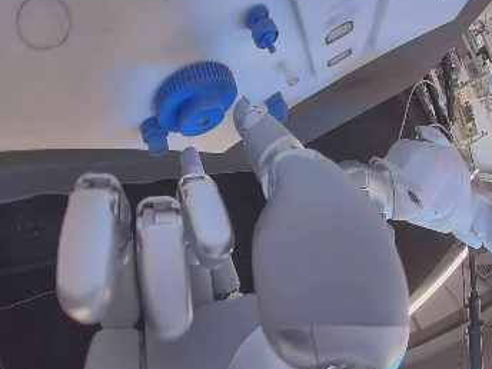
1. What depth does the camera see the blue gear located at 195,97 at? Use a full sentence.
Measured from the camera, the blue gear located at 195,97 is 115 millimeters away.
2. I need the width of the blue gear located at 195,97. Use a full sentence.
From the image, the width of the blue gear located at 195,97 is estimated at 57 millimeters.
